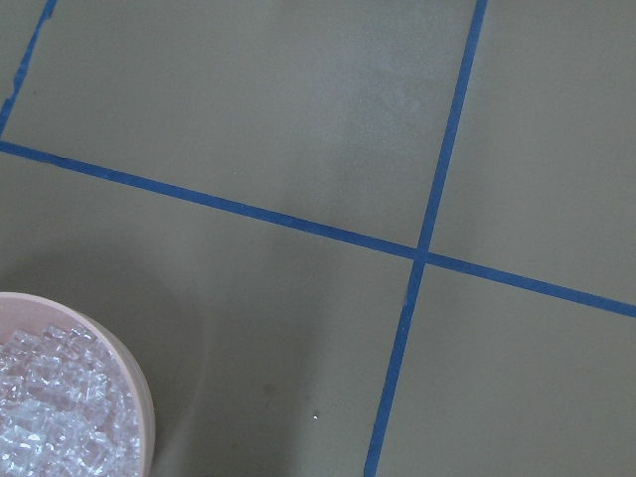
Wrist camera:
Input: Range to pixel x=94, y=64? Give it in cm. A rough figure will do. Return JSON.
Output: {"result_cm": 43}
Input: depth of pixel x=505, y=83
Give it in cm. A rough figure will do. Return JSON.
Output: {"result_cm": 43}
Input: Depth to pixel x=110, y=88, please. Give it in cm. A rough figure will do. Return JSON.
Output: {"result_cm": 43}
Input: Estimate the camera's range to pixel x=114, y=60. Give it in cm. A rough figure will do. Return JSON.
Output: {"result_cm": 43}
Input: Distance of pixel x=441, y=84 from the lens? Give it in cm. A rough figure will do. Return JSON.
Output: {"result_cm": 43}
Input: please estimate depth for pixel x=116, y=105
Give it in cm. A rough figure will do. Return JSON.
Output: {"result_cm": 43}
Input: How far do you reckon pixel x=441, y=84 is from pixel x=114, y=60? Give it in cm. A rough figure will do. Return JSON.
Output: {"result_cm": 31}
